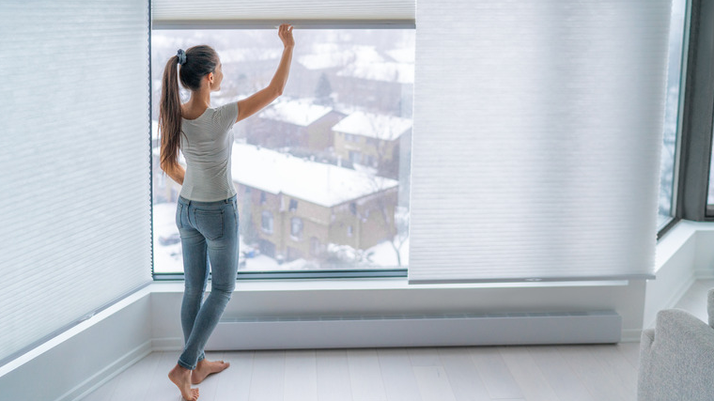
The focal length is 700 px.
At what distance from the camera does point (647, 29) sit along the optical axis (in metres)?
3.33

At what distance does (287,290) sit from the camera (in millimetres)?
3498

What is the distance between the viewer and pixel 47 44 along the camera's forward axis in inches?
104

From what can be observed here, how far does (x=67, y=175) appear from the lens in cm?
281

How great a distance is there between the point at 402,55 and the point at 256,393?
1749mm

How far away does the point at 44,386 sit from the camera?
2.79 metres

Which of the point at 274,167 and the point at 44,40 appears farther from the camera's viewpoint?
the point at 274,167

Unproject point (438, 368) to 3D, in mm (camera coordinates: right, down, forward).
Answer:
(391, 810, 3343)

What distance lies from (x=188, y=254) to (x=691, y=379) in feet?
6.59

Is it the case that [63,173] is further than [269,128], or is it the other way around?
[269,128]

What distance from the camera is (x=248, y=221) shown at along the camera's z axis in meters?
3.57

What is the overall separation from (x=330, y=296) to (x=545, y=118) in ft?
4.52

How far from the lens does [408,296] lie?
3.56 metres

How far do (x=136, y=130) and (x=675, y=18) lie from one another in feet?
10.7

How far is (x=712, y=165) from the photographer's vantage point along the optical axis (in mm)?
4519

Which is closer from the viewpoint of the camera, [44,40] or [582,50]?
[44,40]

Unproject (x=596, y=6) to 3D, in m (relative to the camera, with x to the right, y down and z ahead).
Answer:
(1.13, -0.92, 3.27)

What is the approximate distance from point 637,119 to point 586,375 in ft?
4.14

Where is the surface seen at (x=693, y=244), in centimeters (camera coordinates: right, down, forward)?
(217, 28, 447)

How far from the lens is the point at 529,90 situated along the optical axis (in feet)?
10.9

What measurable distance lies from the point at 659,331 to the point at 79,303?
2.30 m
